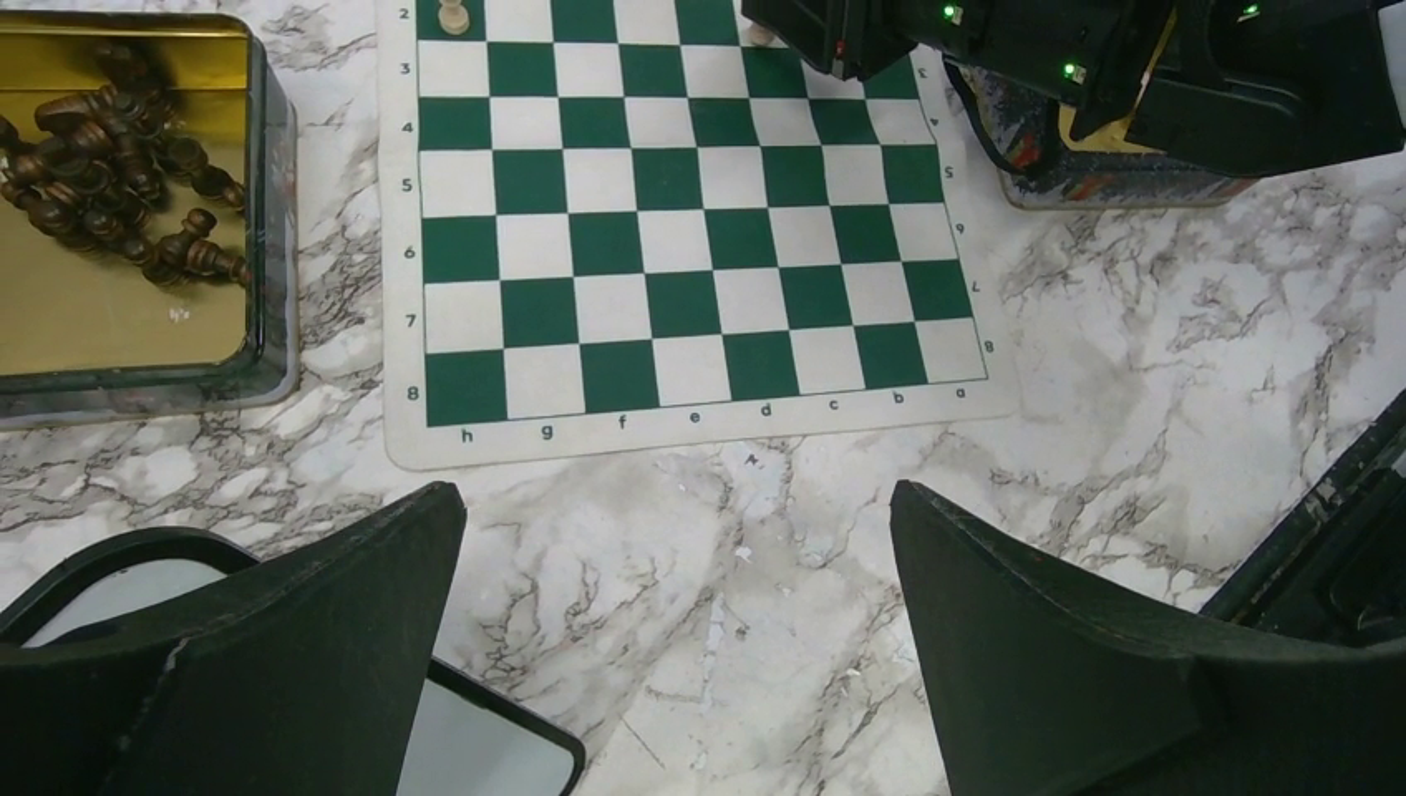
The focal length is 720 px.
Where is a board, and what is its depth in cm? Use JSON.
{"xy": [680, 274], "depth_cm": 38.4}
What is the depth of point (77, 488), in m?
0.31
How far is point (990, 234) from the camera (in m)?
0.43
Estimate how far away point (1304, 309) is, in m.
0.46
